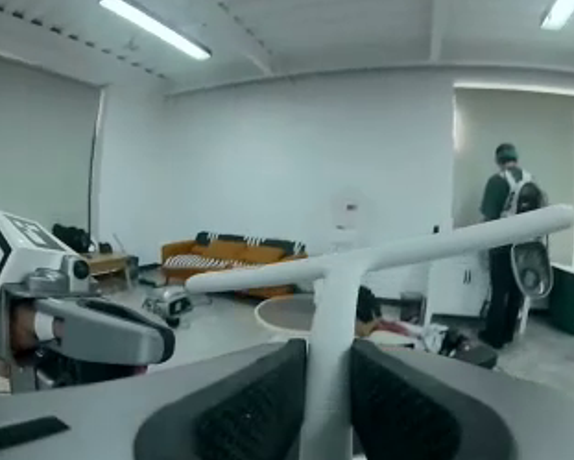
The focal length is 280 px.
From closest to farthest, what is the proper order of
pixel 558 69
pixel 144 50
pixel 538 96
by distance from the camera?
pixel 558 69
pixel 538 96
pixel 144 50

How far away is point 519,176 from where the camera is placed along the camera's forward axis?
170.7 centimetres

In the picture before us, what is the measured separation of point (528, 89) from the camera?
6.976 feet

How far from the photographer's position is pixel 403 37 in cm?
230.6

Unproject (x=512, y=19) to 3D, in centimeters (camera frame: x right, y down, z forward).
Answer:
(195.0, -185.3, 156.9)

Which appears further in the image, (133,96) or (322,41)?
(133,96)

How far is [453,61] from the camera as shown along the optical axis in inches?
88.83

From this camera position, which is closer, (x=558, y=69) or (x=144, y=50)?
(x=558, y=69)

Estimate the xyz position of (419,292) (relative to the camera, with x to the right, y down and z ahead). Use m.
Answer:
(1.348, 0.670, 2.648)

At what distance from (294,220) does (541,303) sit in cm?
298.7

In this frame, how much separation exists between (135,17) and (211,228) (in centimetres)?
266.8

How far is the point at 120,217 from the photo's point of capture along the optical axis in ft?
12.06

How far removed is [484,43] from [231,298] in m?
3.94

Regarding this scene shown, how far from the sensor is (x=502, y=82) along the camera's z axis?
7.304ft

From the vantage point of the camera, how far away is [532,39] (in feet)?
5.66

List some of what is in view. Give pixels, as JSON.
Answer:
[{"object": "blade", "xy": [375, 259]}, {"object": "handle", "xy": [320, 433]}]

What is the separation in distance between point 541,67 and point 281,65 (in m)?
2.98

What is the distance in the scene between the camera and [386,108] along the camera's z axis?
2776 millimetres
